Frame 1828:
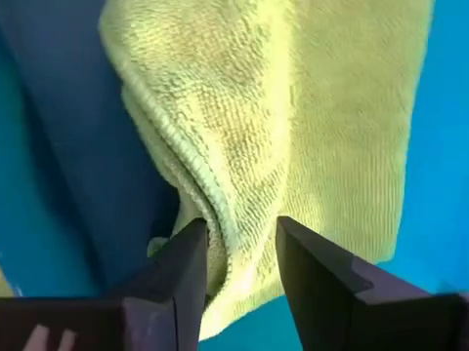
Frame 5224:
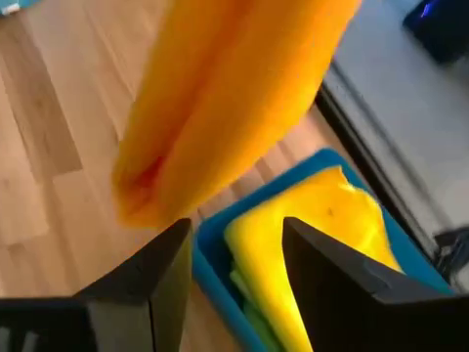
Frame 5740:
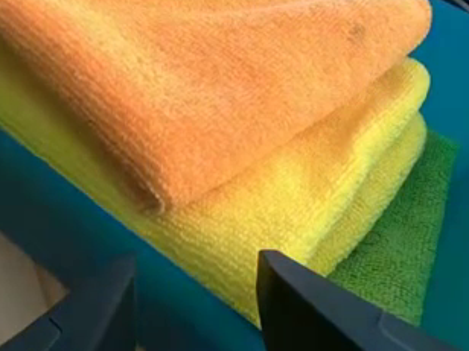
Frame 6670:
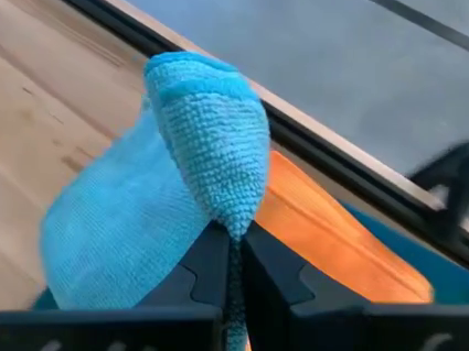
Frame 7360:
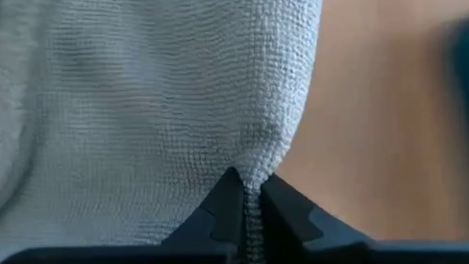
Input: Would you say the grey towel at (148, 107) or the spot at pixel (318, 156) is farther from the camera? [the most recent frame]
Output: spot at pixel (318, 156)
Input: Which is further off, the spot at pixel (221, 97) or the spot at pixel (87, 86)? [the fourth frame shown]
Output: spot at pixel (87, 86)
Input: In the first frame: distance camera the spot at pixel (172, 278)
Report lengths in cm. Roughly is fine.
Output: 6
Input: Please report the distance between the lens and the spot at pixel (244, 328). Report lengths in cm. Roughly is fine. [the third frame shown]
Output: 12
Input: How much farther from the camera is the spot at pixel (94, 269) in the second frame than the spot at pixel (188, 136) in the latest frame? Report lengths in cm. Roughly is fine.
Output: 14
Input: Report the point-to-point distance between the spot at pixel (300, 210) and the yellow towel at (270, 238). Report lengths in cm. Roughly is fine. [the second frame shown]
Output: 5
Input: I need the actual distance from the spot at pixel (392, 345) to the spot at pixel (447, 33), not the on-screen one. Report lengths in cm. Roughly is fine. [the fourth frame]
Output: 196
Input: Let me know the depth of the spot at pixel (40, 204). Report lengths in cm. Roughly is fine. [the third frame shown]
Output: 14
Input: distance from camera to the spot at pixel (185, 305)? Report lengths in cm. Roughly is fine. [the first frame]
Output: 6
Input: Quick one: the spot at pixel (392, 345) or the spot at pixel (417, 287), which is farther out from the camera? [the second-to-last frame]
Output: spot at pixel (417, 287)
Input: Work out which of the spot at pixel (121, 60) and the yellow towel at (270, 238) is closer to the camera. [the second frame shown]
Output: yellow towel at (270, 238)
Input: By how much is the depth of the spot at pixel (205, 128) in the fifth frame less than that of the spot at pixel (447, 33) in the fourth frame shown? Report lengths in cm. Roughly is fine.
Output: 153
